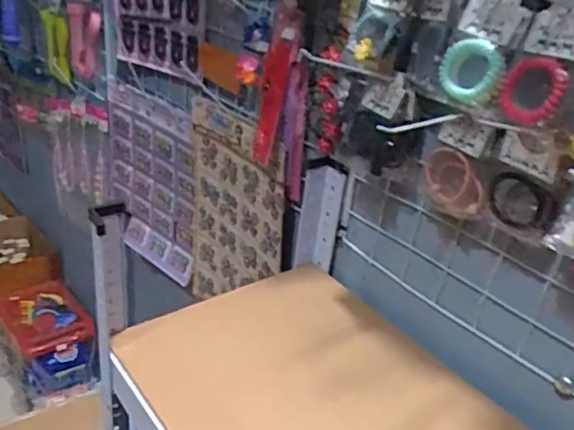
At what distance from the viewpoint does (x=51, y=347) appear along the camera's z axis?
1318 mm

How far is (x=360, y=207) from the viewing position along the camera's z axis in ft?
2.222

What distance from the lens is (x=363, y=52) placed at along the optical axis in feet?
1.811

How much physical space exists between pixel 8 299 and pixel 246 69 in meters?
1.058

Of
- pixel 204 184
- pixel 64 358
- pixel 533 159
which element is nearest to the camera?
pixel 533 159

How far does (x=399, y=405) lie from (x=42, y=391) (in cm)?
102.6

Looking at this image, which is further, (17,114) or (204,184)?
(17,114)

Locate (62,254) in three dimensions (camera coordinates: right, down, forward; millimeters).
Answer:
(-565, 100, 1409)

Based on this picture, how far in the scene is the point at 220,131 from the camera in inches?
34.09

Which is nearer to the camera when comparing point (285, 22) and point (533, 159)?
point (533, 159)

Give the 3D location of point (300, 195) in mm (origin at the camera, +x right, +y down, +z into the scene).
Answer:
(17, -25, 740)

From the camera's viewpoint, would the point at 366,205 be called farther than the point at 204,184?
No

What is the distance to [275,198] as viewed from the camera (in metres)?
0.770

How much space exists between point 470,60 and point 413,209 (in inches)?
7.47

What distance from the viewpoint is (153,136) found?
1000 millimetres

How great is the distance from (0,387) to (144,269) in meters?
0.626

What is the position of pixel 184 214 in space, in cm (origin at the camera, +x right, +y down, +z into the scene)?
(-18.6, -0.1, 102.1)

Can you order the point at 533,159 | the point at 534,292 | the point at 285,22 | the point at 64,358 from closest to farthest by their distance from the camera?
the point at 533,159 → the point at 534,292 → the point at 285,22 → the point at 64,358

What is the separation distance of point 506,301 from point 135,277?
0.760 meters

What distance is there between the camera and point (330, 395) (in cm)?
55.8

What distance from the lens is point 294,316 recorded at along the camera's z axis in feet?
2.143

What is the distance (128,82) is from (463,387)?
2.481 feet

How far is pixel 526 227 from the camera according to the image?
1.586 ft
